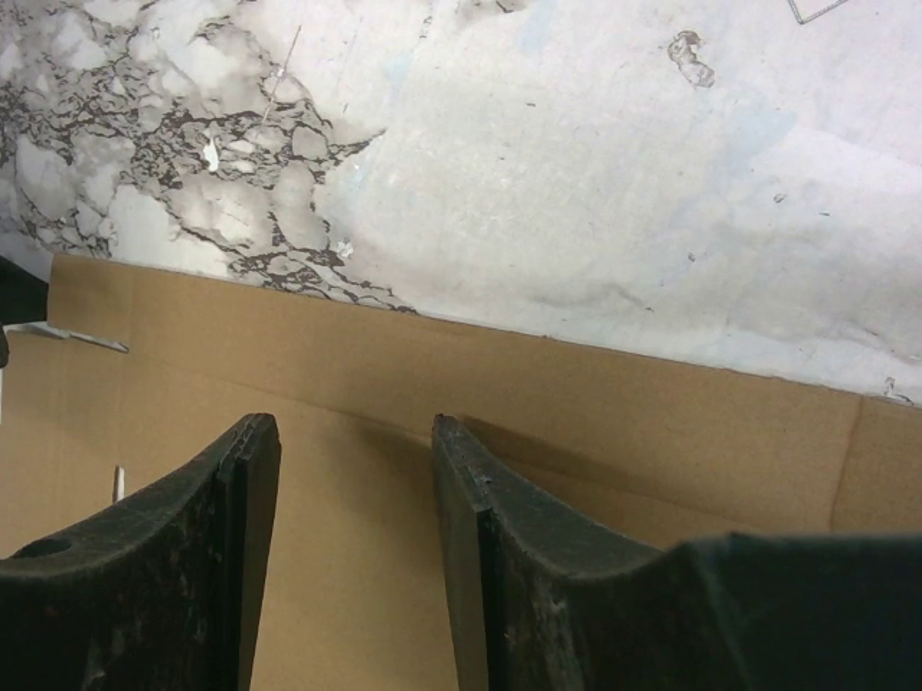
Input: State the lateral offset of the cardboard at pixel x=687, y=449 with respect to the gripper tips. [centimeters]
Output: Right: 6.8 cm
